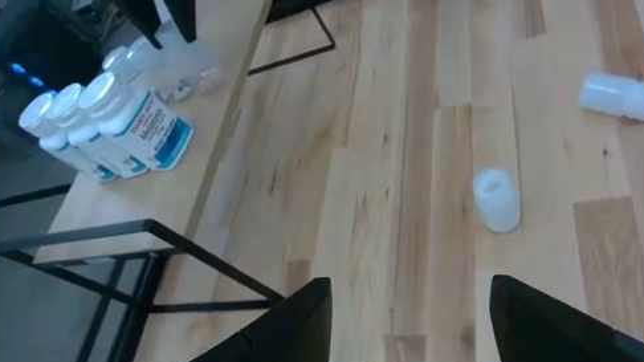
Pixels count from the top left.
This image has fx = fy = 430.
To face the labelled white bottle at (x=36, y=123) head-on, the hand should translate 30.6 cm left and 0.9 cm up.
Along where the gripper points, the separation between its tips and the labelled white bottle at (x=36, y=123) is 28.3 cm.
